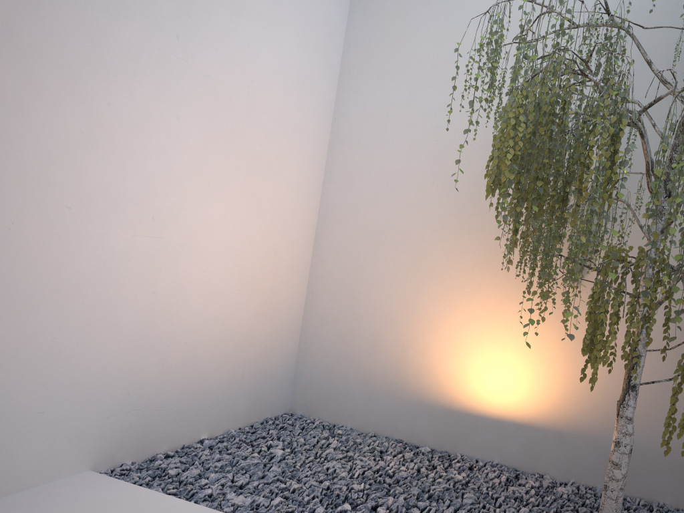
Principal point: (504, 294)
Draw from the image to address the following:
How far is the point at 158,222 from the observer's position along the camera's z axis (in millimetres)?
2777

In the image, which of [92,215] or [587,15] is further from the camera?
[587,15]

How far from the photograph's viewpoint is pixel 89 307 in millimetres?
2512

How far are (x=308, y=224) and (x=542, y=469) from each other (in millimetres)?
2316

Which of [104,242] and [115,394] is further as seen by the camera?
[115,394]

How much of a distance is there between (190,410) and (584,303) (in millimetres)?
2362

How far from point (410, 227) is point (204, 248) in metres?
1.26

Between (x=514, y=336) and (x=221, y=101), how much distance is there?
216cm

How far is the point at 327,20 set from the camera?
375 cm

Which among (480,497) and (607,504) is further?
(480,497)

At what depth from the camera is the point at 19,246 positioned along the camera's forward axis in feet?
7.22

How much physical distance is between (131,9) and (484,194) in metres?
2.03

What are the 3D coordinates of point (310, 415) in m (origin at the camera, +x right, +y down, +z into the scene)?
(-1.34, 0.86, 4.02)

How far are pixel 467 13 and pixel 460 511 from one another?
3.08 meters

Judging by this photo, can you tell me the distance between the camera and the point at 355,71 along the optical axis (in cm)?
393

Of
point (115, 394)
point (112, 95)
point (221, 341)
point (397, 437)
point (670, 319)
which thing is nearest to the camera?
point (670, 319)

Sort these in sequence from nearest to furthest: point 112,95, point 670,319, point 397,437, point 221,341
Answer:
1. point 670,319
2. point 112,95
3. point 221,341
4. point 397,437

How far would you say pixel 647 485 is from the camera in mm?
3382

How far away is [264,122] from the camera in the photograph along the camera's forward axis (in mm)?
3355

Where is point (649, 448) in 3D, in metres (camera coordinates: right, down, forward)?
(0.92, 0.93, 3.38)

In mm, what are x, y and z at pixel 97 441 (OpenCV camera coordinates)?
(-1896, 695, 2661)

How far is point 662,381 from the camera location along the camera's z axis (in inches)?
114

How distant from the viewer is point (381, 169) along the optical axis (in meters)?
3.87
